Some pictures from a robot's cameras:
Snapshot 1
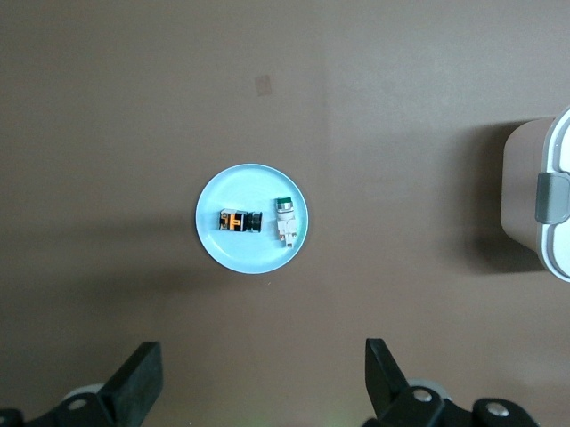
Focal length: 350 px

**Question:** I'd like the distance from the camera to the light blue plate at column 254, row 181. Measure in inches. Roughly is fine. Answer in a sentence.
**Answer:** From the lens, the light blue plate at column 254, row 181 is about 22 in away.

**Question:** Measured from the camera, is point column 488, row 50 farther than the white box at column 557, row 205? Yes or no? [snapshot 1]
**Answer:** Yes

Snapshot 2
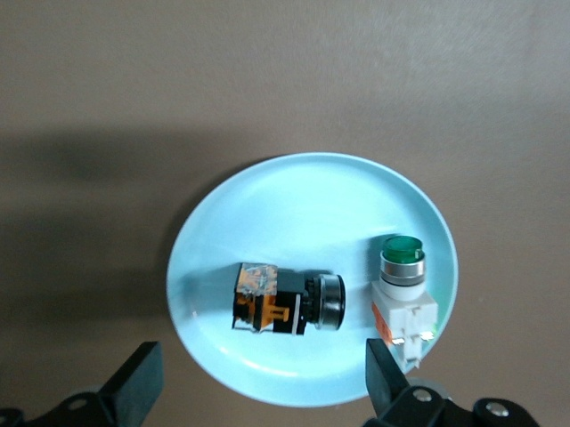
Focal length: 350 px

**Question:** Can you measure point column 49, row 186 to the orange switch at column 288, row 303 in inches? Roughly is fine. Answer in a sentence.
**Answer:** From point column 49, row 186 to the orange switch at column 288, row 303 it is 6 in.

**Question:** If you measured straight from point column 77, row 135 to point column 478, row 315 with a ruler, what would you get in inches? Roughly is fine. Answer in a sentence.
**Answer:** Measured in 3D, the distance from point column 77, row 135 to point column 478, row 315 is 12 in.

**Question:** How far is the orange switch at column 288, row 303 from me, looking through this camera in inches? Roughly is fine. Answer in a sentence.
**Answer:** The z-distance from the camera to the orange switch at column 288, row 303 is 8 in.

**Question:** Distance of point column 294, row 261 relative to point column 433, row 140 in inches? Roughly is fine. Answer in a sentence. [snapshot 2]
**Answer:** Point column 433, row 140 and point column 294, row 261 sit about 5 in from each other.

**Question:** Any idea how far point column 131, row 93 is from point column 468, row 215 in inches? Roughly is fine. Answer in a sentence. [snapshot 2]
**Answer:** A straight line from point column 131, row 93 to point column 468, row 215 would be 9 in long.

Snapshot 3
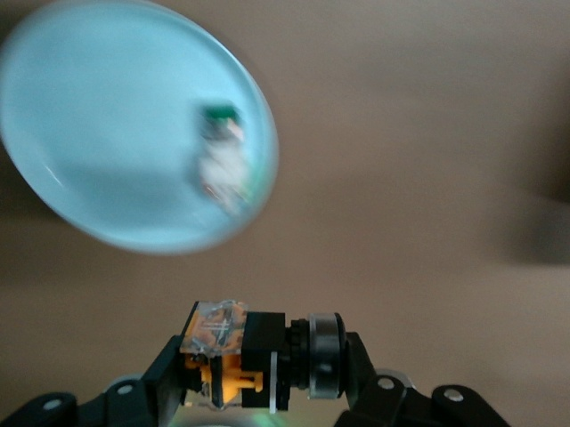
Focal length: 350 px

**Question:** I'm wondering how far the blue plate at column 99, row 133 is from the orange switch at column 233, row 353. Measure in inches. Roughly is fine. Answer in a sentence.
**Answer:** The distance separating the orange switch at column 233, row 353 and the blue plate at column 99, row 133 is roughly 8 in.

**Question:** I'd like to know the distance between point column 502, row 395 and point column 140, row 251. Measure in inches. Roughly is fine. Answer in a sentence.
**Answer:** The distance of point column 502, row 395 from point column 140, row 251 is about 24 in.

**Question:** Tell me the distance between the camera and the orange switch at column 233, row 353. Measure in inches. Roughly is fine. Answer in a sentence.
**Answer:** Relative to the camera, the orange switch at column 233, row 353 sits at a depth of 5 in.

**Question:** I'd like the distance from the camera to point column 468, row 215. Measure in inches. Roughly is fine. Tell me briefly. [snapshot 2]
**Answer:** Point column 468, row 215 is at a depth of 9 in.

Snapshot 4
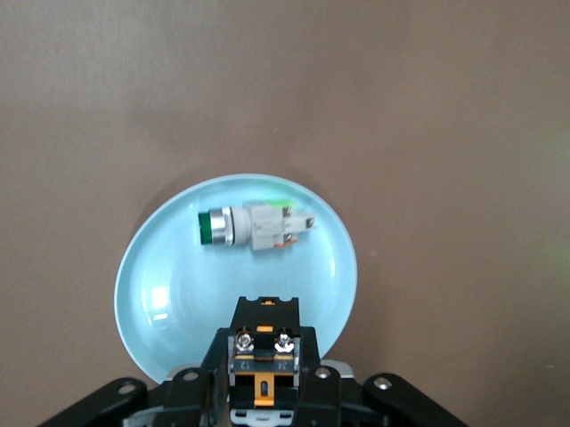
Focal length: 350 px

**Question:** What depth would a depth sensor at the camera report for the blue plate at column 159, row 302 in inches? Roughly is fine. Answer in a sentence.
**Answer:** Seen from the camera, the blue plate at column 159, row 302 lies at a depth of 10 in.

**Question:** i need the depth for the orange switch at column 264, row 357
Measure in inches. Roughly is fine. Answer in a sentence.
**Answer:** The z-distance from the camera to the orange switch at column 264, row 357 is 6 in.

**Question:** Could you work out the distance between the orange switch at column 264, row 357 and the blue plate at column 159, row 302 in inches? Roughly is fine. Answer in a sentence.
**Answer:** The distance of the orange switch at column 264, row 357 from the blue plate at column 159, row 302 is about 6 in.

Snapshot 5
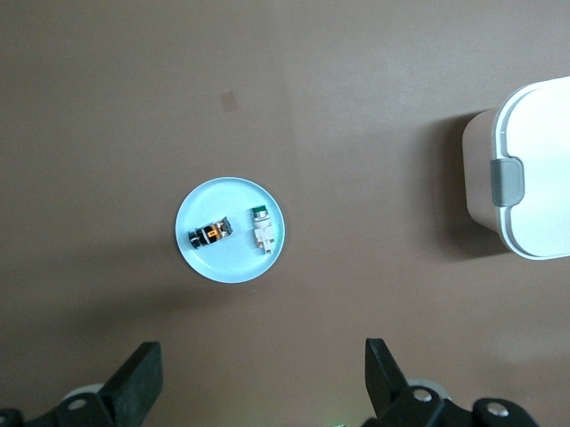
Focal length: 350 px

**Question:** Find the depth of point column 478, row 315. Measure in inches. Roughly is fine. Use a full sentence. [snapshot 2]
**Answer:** The distance from the camera to point column 478, row 315 comes out to 10 in.

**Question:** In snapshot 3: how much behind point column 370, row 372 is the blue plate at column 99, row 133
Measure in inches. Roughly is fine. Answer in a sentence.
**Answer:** The camera's distance to the blue plate at column 99, row 133 is greater than its distance to point column 370, row 372 by 5 in.

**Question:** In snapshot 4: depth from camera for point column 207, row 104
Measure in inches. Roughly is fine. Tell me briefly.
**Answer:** Point column 207, row 104 sits 10 in from the camera.

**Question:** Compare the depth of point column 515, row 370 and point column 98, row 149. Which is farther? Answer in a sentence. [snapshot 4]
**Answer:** Between point column 515, row 370 and point column 98, row 149, the more distant from the lens is point column 515, row 370.

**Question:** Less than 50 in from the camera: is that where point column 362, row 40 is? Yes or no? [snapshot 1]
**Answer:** Yes

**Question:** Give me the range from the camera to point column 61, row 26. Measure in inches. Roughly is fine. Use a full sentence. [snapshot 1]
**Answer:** The distance from the camera to point column 61, row 26 comes out to 21 in.

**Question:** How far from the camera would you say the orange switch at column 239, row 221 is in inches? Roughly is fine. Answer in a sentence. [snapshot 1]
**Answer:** The camera is separated from the orange switch at column 239, row 221 by 22 in.

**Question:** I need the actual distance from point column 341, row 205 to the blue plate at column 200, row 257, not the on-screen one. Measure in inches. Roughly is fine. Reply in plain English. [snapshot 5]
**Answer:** Straight-line distance, point column 341, row 205 to the blue plate at column 200, row 257: 10 in.

